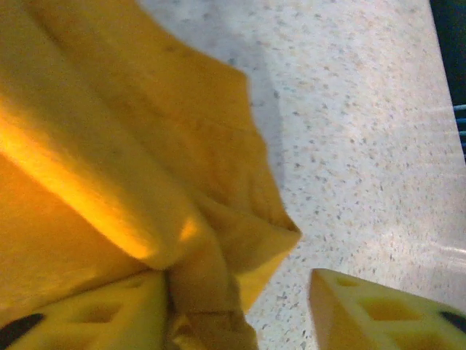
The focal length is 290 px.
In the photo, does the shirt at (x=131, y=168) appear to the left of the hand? Yes
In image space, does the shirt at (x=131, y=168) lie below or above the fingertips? Above
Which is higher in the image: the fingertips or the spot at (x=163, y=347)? The fingertips
